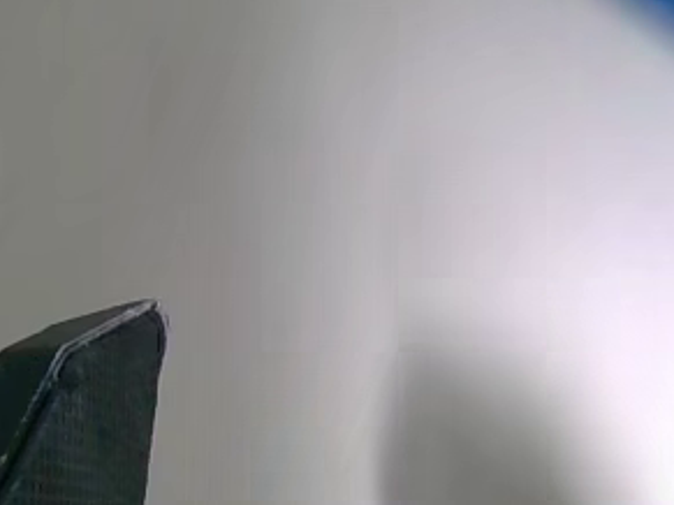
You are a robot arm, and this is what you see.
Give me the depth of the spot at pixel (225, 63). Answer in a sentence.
The z-distance from the camera to the spot at pixel (225, 63) is 7.6 inches.

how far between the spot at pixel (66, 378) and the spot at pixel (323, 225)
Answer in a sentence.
The distance of the spot at pixel (66, 378) from the spot at pixel (323, 225) is about 3.4 inches.

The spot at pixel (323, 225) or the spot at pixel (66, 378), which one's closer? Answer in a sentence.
Between the spot at pixel (66, 378) and the spot at pixel (323, 225), the one that comes first in depth is the spot at pixel (66, 378).

